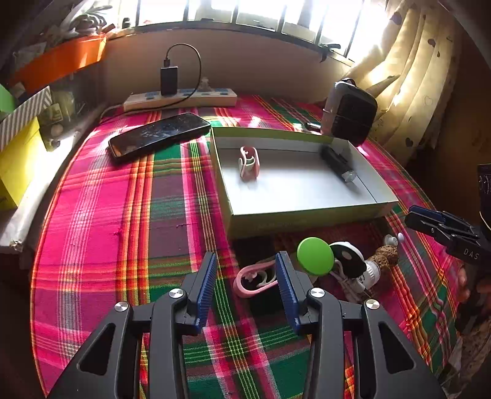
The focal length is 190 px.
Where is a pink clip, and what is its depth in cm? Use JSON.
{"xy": [249, 160], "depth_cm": 22.7}
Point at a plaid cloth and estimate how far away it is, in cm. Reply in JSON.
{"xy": [125, 232], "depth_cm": 15.2}
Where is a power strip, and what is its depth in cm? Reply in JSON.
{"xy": [218, 97], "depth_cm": 36.1}
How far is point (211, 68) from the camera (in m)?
0.42
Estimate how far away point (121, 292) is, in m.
0.12
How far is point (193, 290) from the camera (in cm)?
8.1
